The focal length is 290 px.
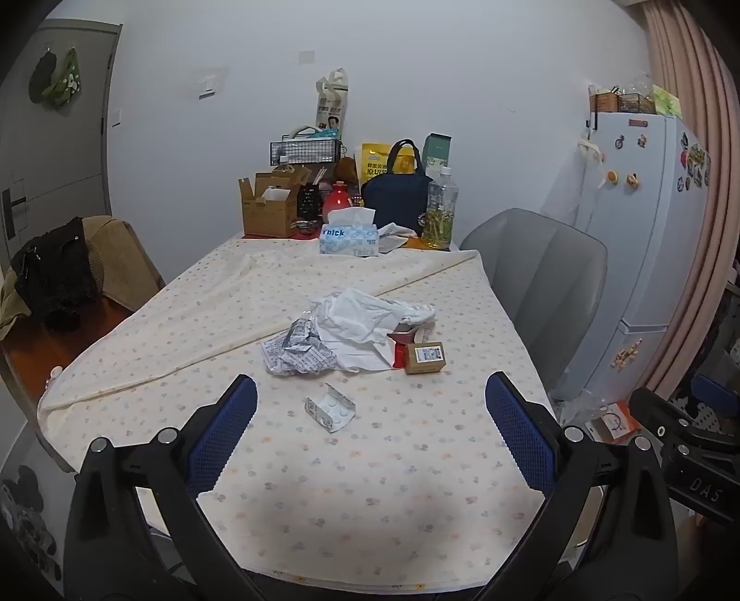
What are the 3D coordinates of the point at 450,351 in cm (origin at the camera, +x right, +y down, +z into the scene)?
(11.4, 7.8, 38.8)

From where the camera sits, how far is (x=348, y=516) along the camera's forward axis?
18.3 centimetres

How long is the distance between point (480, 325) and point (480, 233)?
1.520ft

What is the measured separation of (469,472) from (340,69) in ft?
4.13

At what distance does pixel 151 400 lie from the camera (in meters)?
0.25

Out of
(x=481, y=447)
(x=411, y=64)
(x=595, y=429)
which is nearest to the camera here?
(x=481, y=447)

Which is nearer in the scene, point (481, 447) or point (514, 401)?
point (514, 401)

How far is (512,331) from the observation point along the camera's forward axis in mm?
444

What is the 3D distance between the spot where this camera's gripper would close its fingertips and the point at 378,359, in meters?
0.23

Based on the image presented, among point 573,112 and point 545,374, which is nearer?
point 545,374

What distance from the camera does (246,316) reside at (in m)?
0.42

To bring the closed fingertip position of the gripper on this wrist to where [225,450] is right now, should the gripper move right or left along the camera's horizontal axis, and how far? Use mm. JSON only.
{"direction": "left", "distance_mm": 46}

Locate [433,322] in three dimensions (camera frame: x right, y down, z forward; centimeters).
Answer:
(10.3, 4.2, 44.9)

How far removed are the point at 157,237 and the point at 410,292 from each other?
1474 millimetres

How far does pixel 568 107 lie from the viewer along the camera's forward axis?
0.86 meters

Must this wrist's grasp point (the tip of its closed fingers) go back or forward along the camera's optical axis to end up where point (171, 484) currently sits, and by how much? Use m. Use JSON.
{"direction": "back", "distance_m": 0.089}

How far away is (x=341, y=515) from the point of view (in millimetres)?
183

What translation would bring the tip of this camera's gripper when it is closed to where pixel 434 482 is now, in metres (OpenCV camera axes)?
(0.060, 0.135, 0.084)

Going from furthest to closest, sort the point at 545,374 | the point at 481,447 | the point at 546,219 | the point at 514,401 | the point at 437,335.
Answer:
the point at 546,219, the point at 545,374, the point at 437,335, the point at 481,447, the point at 514,401

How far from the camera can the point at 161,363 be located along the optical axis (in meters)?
0.30

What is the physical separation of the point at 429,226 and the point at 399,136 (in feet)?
1.67

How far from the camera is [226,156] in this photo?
105.3 cm

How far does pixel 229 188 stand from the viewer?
3.687 ft

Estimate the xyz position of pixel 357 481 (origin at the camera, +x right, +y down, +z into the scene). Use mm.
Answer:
(-11, 164, 215)

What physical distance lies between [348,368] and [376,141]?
1.00 metres

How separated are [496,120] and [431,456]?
4.074 feet
